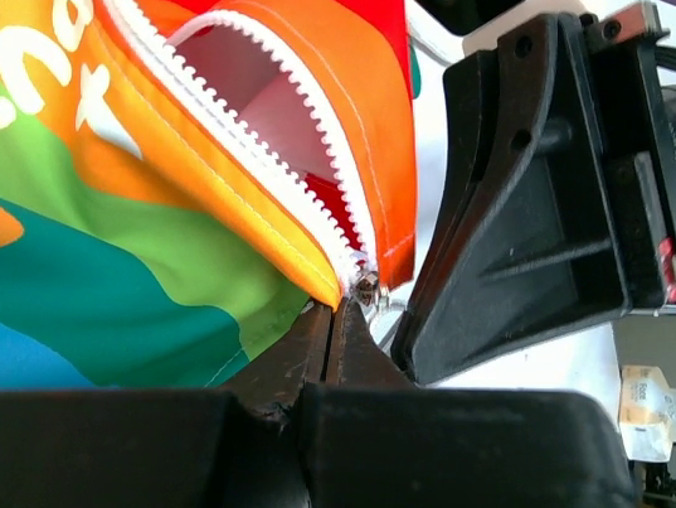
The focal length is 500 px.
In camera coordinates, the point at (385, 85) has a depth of 5.7 inches.
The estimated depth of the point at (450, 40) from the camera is 15.3 inches.
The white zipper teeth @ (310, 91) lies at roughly 5.2 inches from the camera.
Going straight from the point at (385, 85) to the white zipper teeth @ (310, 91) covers 1.1 inches.
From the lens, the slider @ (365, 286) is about 5.7 inches away.
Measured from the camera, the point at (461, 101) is 7.2 inches away.
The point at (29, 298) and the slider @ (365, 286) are 3.8 inches apart.
